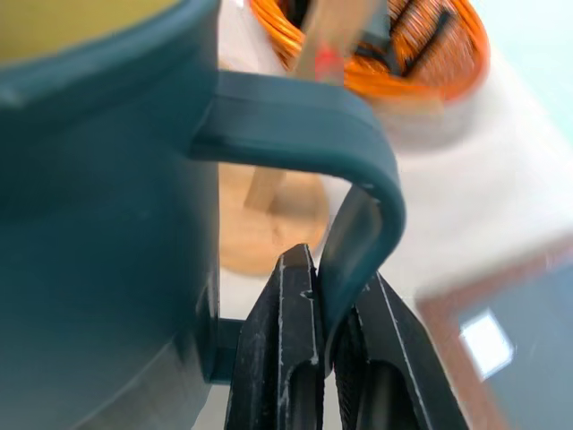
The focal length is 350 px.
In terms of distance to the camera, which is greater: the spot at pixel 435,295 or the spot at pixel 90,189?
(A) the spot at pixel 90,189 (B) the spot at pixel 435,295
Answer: B
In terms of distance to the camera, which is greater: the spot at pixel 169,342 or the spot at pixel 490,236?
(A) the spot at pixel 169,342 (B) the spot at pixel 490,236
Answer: B
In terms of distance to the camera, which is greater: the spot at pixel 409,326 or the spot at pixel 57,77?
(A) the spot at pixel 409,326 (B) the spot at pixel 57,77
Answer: A
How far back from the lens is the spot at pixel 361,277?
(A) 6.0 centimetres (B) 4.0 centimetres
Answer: A
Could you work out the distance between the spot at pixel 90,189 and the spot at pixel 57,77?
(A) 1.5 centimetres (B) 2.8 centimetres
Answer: A
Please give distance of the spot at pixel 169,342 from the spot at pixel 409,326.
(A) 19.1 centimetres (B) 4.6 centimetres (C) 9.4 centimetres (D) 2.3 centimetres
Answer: B
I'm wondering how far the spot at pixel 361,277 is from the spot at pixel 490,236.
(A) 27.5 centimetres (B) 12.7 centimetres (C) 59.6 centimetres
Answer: A
